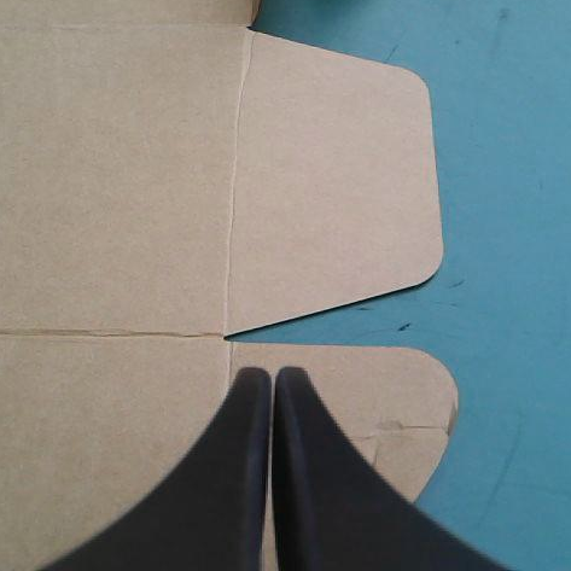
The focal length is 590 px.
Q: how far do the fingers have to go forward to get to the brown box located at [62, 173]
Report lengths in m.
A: 0.189 m
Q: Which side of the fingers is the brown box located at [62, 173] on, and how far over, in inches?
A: 4.0 in to the left
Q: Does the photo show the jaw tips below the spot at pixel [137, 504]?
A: no
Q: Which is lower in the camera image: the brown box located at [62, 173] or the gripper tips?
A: the gripper tips
